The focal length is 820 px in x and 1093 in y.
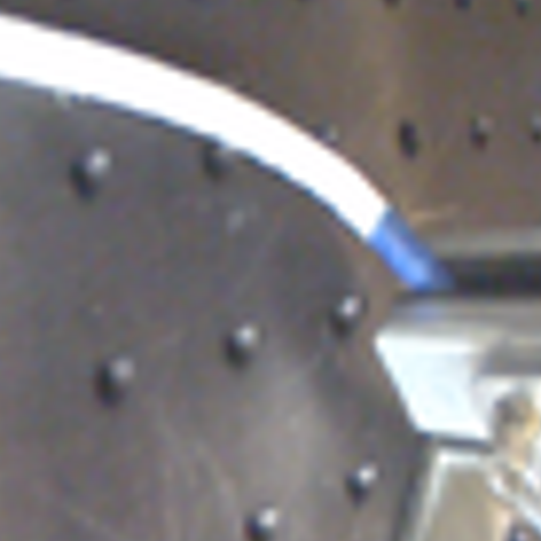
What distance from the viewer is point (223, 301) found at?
0.418 ft

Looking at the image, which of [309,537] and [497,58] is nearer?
[309,537]

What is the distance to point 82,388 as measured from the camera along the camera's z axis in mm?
112

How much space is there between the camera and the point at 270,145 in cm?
11.9

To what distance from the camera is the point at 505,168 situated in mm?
175

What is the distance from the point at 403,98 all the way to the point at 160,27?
0.175ft

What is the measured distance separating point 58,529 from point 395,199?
78mm

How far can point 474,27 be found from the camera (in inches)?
6.72

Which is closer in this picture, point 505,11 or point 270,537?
point 270,537

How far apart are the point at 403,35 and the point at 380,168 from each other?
0.072 ft

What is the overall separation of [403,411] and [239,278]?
0.135 feet

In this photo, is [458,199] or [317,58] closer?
[317,58]

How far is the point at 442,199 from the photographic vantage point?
0.527 feet

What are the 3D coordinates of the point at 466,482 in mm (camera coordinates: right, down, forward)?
(37, 30, 150)

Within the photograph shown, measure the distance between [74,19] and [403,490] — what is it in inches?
3.39

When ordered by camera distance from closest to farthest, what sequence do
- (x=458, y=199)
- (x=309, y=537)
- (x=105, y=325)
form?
(x=105, y=325), (x=309, y=537), (x=458, y=199)

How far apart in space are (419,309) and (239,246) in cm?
3.0

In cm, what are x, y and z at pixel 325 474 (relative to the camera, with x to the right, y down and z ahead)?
(0.9, 2.6, 13.8)

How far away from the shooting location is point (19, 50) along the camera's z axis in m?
0.099

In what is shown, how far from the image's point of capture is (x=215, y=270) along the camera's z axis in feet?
0.416

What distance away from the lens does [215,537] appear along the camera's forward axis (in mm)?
124

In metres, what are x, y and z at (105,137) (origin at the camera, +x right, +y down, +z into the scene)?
(-0.024, -0.014, 0.116)

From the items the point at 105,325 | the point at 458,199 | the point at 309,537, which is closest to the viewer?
the point at 105,325
